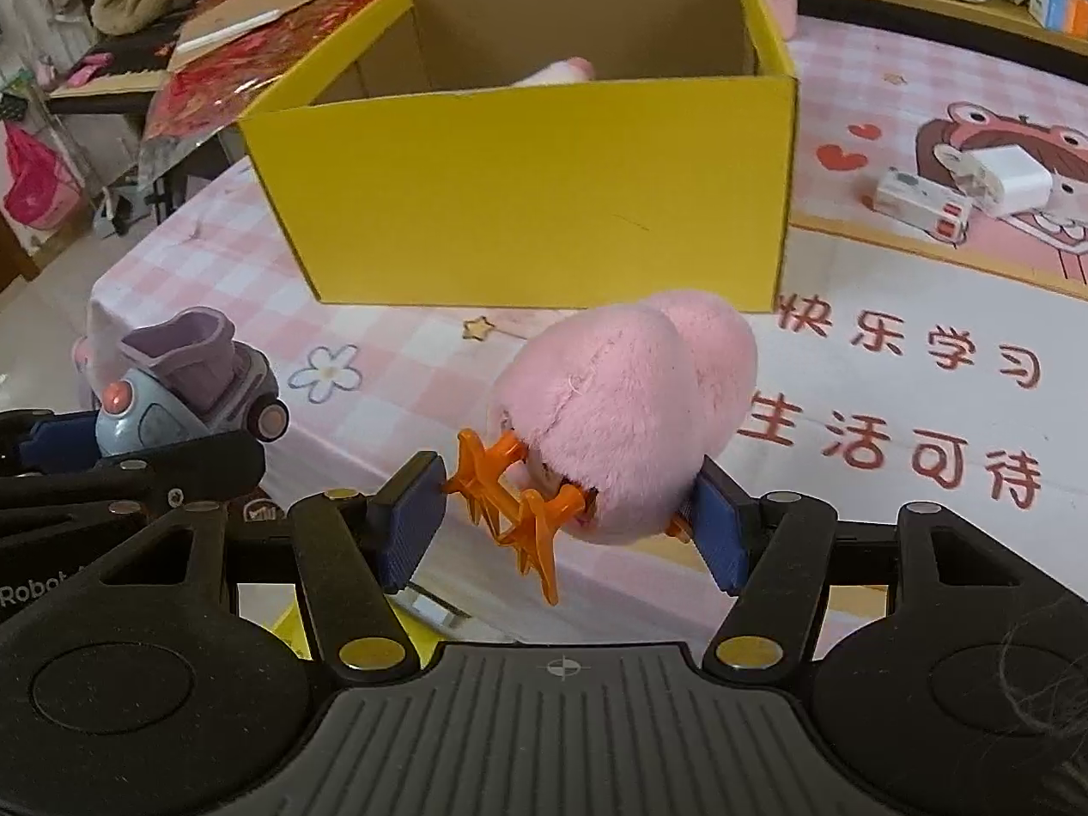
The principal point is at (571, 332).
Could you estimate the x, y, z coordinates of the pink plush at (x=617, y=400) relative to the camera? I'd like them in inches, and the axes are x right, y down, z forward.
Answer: (0.4, 0.6, 4.3)
